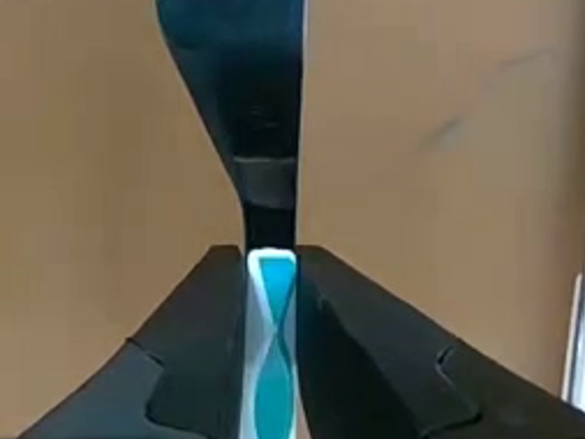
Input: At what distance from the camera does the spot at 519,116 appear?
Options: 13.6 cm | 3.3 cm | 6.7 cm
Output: 13.6 cm
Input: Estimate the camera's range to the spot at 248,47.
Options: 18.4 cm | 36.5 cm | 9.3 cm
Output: 9.3 cm
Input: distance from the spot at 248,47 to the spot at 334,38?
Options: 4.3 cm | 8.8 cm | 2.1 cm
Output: 4.3 cm
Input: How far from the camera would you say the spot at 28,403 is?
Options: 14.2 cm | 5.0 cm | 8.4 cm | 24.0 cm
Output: 14.2 cm
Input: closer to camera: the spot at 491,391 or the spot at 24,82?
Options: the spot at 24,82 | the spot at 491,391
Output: the spot at 491,391
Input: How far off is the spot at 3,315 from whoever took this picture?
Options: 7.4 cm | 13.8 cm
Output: 13.8 cm
